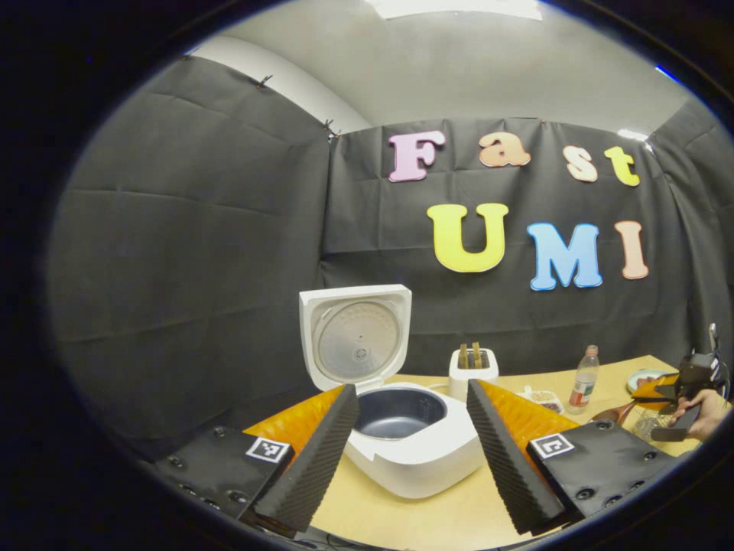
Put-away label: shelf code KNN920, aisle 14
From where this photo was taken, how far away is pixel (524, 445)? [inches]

The depth at pixel (524, 445) is 2.3 inches.

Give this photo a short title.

Gripper at an open rice cooker

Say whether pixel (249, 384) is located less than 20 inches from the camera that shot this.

No.

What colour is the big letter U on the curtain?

Yellow

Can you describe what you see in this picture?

My two gripper fingers are in front of an open white appliance on a wooden table, with a toaster, a bottle and someone's hand nearby, and colourful letters on a black curtain behind.

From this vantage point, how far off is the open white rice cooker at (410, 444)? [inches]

The distance between the camera and the open white rice cooker at (410, 444) comes out to 11.2 inches.

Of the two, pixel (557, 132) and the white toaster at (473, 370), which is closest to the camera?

Depth-wise, of pixel (557, 132) and the white toaster at (473, 370), the nearer is the white toaster at (473, 370).

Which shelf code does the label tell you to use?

KNN920

